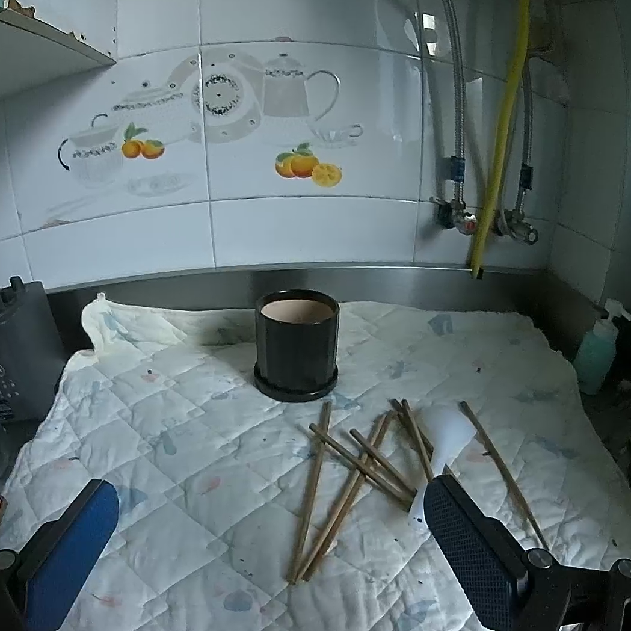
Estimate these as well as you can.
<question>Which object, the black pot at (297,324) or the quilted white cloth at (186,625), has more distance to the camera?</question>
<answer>black pot</answer>
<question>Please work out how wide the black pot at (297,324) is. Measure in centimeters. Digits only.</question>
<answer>9.8</answer>
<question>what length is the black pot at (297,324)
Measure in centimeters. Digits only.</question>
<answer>15.1</answer>
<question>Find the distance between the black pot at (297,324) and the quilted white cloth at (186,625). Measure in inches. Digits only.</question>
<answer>12.7</answer>
